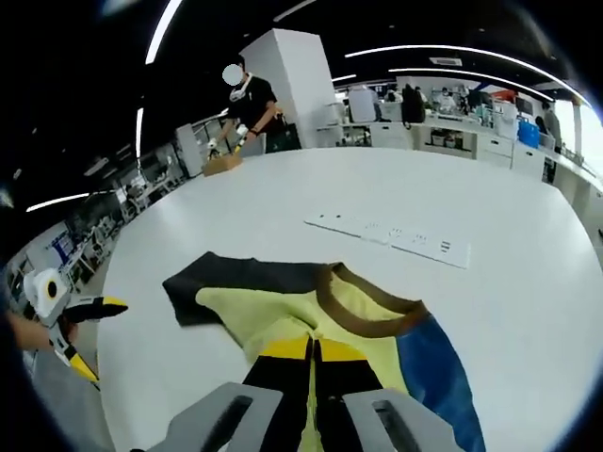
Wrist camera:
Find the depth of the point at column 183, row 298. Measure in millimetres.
The camera is 254 millimetres from the point at column 183, row 298.

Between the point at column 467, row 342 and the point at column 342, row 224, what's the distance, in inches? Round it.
Estimated: 11 inches.

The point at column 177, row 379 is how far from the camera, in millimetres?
167 millimetres or so.

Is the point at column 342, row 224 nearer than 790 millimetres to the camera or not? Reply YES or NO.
YES.

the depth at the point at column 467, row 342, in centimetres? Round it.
Approximately 14 centimetres.

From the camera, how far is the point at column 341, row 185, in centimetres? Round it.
Somewhere near 50 centimetres.

